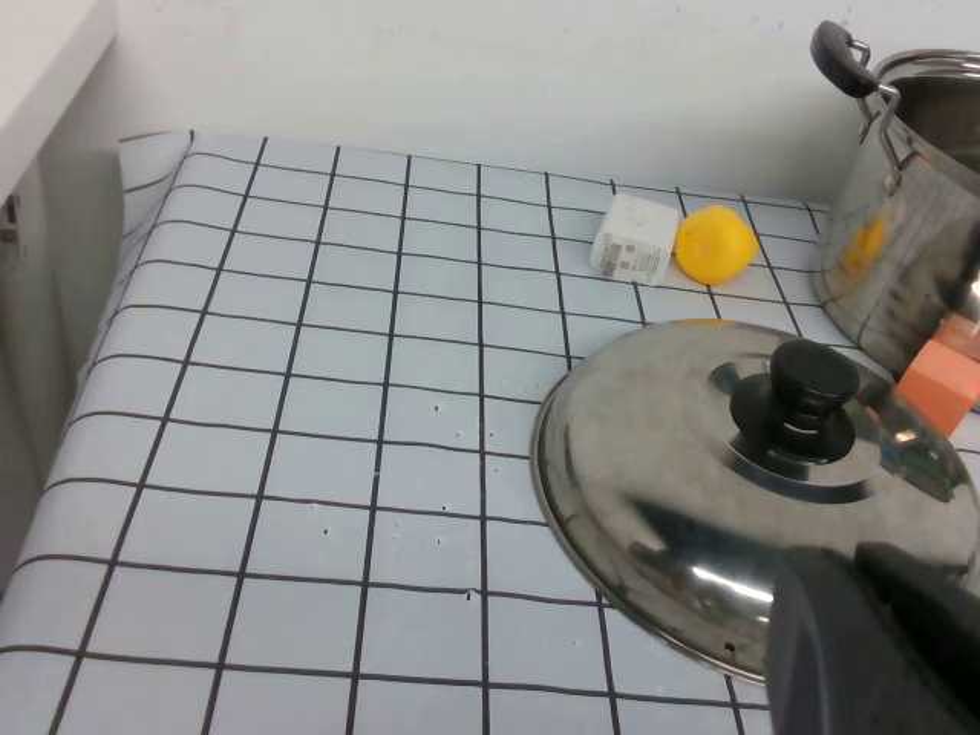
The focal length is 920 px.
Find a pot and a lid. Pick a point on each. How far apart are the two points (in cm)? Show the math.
Pot: at (896, 276), depth ≈ 51.1 cm
Lid: at (699, 450), depth ≈ 38.6 cm
Gap in the image plane ≈ 16.1 cm
Depth gap = 51.1 - 38.6 = 12.5 cm
Straight-line distance = sqrt(gap in the image plane^2 + depth gap^2) = sqrt(16.1^2 + 12.5^2) = 20.4 cm
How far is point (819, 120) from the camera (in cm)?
65.8
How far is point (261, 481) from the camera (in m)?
0.390
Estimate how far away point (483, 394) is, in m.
0.457
